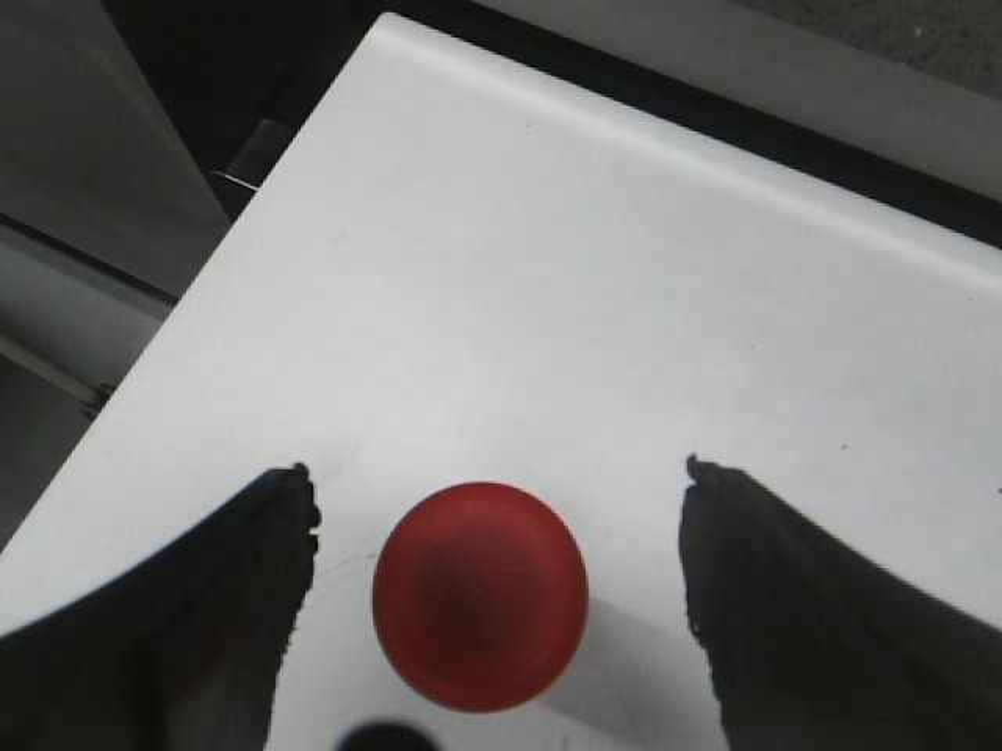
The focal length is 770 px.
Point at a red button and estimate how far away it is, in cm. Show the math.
Location: (481, 585)
Edge pixels: (373, 596), (587, 596)
Size in pixels = 587 - 373 = 214 px
Actual size ≈ 3.8 cm
Depth = focal length · actual size / size in pixels = 770 · 3.8 / 214 = 13.7 cm
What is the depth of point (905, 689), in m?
0.064
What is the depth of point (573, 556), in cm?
13.9
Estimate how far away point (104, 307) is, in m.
1.023
